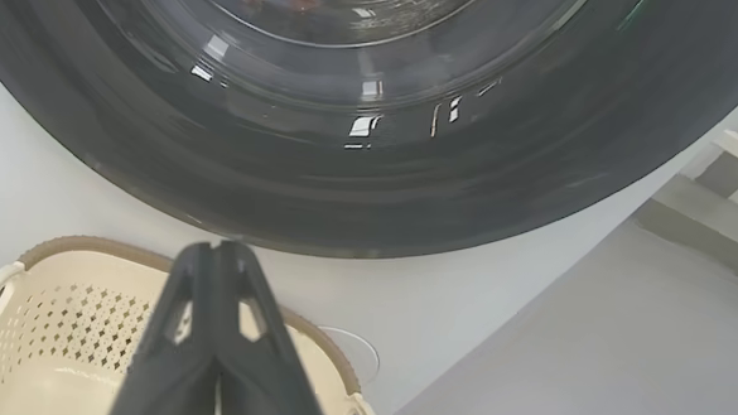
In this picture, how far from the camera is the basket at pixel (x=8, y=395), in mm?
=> 468
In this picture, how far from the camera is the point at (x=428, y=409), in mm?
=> 751
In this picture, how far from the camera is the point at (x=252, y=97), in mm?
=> 386
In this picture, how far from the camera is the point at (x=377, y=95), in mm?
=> 404
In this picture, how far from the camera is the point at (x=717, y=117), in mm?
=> 380
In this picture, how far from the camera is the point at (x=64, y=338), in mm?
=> 504
